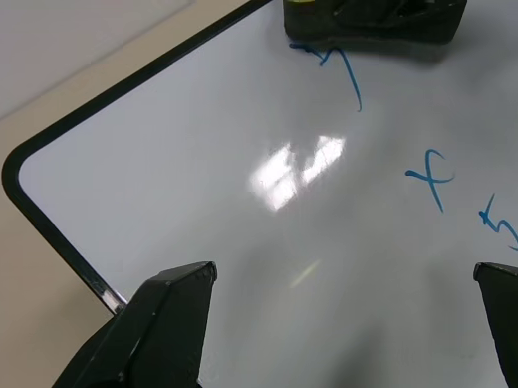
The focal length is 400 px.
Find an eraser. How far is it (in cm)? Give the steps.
Position in the image: (376, 15)
Endpoints: (284, 22), (459, 22)
Apparent size = 459 - 284 = 175 px
Actual size ≈ 7.2 cm
Depth = focal length * actual size / apparent size = 400 * 7.2 / 175 = 16.5 cm
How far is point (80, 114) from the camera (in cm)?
14.3
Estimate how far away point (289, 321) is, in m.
0.151
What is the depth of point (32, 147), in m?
0.137
